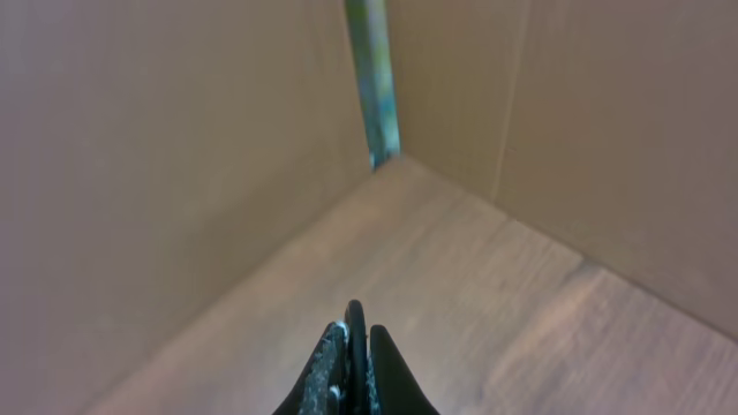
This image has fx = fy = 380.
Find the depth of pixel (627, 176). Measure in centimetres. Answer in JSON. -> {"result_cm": 42.8}
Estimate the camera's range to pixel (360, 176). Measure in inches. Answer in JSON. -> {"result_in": 28.1}
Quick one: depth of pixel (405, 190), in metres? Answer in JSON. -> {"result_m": 0.676}
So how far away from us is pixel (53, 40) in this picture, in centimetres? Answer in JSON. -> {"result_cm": 31.5}
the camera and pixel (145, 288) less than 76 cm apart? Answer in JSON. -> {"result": true}
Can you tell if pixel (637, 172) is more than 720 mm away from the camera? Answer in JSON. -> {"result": false}
